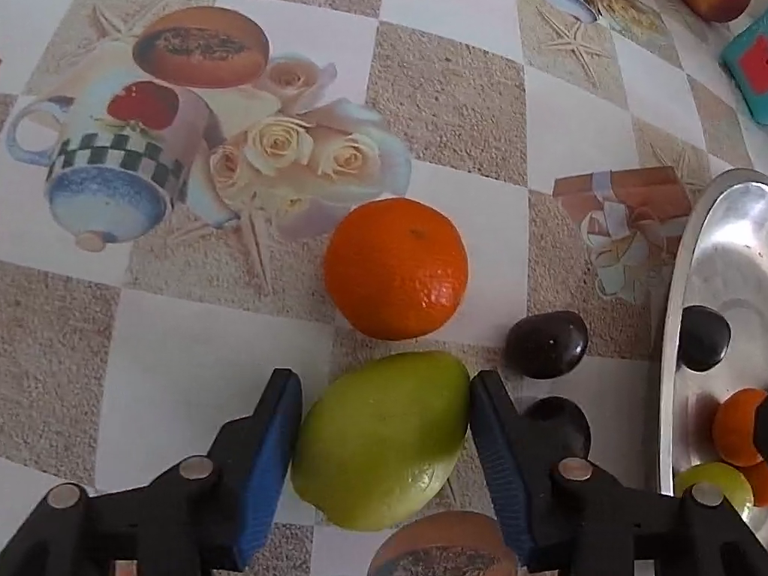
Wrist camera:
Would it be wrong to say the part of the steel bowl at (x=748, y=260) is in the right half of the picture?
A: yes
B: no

B

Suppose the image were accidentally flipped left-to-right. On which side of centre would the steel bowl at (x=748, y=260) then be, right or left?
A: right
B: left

B

